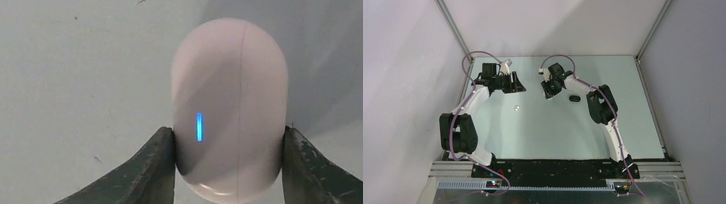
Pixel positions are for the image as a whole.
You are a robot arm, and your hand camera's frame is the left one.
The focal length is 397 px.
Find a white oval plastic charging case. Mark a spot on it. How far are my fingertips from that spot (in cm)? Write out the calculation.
Where the fingertips would meet: pixel (230, 135), depth ≈ 14.9 cm
White oval plastic charging case: pixel (229, 89), depth ≈ 12.4 cm
Ahead = object depth - fingertip depth = 12.4 - 14.9 = -2.5 cm
Right of the fingertips ≈ 0.0 cm
Down from the fingertips ≈ -1.7 cm
Distance = √(ahead² + right² + down²) = √((-2.5)² + 0.0² + (-1.7)²) = 3.0 cm
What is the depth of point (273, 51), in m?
0.127
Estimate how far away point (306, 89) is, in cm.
14.4
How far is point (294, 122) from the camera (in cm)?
14.9
